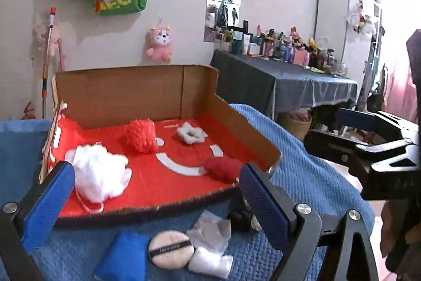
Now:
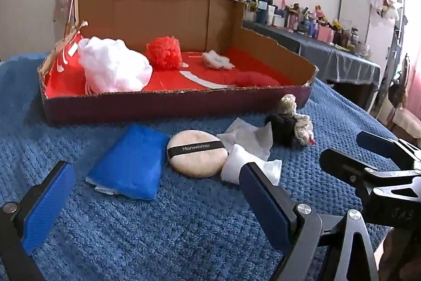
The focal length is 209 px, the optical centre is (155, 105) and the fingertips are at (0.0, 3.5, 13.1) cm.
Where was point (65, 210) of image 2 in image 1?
out of view
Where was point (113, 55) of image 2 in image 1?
[97, 172]
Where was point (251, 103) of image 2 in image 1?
[217, 197]
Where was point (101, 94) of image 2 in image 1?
[93, 214]
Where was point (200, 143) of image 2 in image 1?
[173, 244]
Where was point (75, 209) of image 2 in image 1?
out of view
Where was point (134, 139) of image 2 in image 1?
[124, 245]
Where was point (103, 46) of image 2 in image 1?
[88, 160]
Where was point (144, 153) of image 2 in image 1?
[132, 257]
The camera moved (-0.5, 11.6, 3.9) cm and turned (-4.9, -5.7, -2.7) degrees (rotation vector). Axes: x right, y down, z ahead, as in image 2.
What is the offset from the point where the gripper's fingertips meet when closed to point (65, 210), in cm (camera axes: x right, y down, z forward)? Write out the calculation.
In image 1: out of view, so can't triangulate
Depth by eye ≈ 12.3 cm
Right of the camera ≈ -6.3 cm
Down from the camera ≈ 7.4 cm
From the fingertips = (right, down, depth) - fingertips = (-6.3, 7.4, 12.3) - (0.0, 3.5, 13.1) = (-6.3, 3.9, -0.8) cm
Between the fingers? no
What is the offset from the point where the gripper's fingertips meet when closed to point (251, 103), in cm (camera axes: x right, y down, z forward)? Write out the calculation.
In image 1: (217, 197)
Lens distortion: too large to triangulate
Depth by eye ≈ 23.2 cm
Right of the camera ≈ 11.6 cm
Down from the camera ≈ -0.2 cm
From the fingertips = (right, down, depth) - fingertips = (11.6, -0.2, 23.2) - (0.0, 3.5, 13.1) = (11.6, -3.7, 10.1) cm
Between the fingers? no
